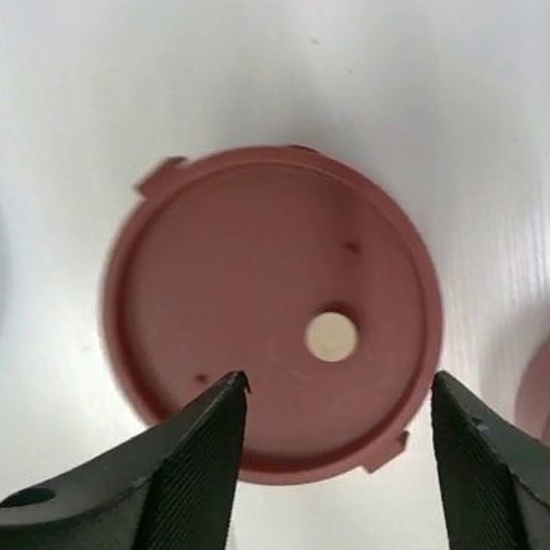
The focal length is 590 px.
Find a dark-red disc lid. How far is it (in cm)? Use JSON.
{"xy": [264, 261], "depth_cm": 25.1}
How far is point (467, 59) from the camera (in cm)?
31.3
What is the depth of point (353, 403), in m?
0.26
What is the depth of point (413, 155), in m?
0.33
